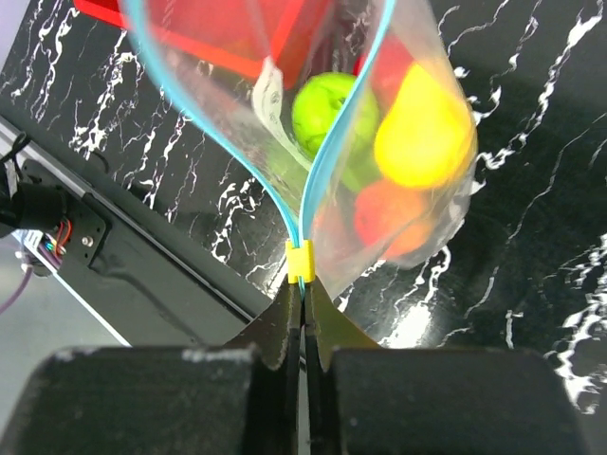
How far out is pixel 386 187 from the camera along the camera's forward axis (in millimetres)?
262

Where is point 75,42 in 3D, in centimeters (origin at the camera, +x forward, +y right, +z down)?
(53.4, -33.8, -27.6)

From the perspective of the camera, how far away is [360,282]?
36.8 centimetres

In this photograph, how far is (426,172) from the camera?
0.250 metres

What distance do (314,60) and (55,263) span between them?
17.73 inches

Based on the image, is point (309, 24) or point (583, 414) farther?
point (309, 24)

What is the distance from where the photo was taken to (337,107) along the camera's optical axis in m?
0.257

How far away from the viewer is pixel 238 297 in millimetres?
417

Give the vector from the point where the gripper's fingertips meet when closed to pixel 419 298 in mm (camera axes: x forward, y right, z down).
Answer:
(199, 107, 43)

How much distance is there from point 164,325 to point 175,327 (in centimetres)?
1.7

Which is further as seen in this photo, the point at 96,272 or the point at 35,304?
the point at 35,304

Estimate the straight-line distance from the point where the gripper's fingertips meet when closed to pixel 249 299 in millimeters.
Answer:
275

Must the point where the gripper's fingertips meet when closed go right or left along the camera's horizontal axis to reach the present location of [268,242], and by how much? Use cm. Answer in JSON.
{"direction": "left", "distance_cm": 4.0}

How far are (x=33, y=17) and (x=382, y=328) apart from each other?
0.687 m

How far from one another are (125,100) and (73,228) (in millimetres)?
188

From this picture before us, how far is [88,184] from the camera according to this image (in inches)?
20.14

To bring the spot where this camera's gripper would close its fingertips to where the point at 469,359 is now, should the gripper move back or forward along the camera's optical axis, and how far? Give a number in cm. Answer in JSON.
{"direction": "back", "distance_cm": 11.6}

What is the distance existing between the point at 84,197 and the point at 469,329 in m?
0.501

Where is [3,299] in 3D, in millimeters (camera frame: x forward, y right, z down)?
(559, -462, 103)

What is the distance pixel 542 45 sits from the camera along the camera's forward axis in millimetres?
322

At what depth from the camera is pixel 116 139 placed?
49.5 cm

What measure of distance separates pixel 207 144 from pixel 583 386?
43.8 cm

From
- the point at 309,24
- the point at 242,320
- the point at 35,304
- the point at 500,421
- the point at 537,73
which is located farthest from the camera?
the point at 35,304

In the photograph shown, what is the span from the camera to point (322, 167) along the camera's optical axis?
13.0 cm

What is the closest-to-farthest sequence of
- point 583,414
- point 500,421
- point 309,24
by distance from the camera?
point 500,421 < point 583,414 < point 309,24

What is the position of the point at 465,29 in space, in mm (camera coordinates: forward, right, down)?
(345, 148, -190)

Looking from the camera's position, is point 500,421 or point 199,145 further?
point 199,145
